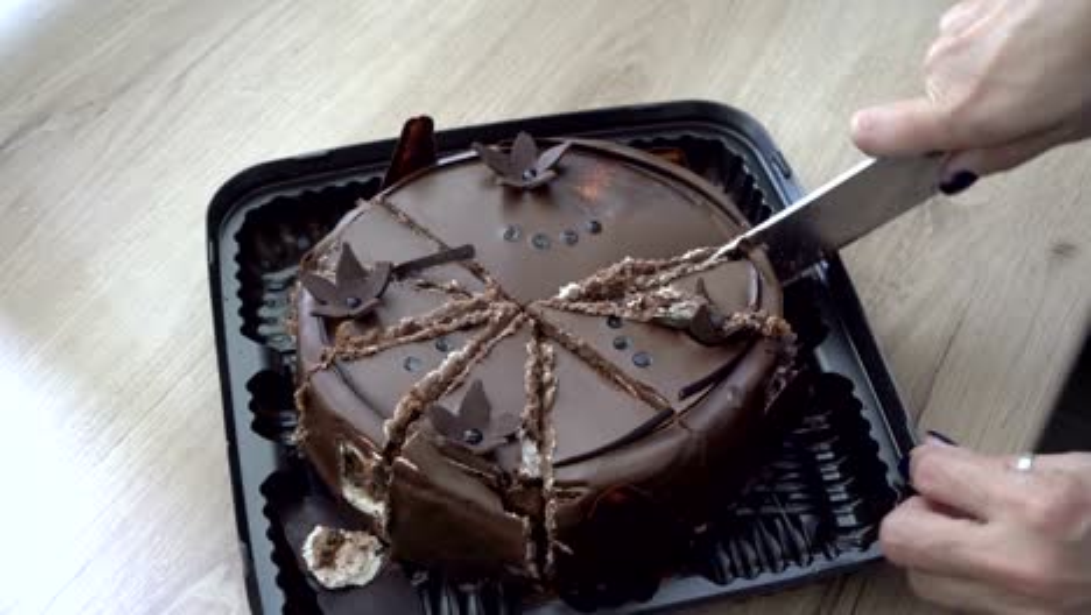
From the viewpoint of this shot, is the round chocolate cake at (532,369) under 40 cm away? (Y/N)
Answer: N.
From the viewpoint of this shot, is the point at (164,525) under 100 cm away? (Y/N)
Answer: Y.
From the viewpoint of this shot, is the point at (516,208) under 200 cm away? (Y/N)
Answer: Y.
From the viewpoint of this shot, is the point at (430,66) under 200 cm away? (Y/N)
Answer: Y.
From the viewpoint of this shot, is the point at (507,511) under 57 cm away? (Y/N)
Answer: N.
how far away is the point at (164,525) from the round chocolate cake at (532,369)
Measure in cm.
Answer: 18.0 cm.
